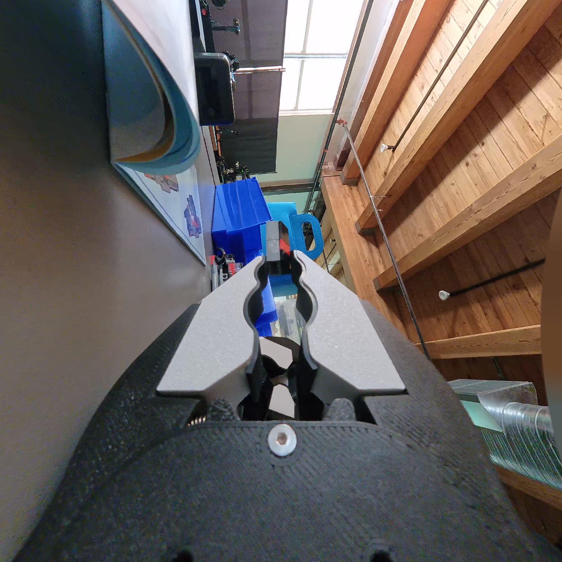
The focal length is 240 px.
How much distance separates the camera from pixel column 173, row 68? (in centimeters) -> 6.7 cm
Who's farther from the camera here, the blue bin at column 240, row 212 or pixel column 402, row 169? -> Pixel column 402, row 169
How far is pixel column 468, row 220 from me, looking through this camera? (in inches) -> 93.9 in
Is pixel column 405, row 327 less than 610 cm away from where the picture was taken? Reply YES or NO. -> YES
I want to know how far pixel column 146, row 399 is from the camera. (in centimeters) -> 6.2 cm
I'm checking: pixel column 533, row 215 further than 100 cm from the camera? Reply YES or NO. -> YES
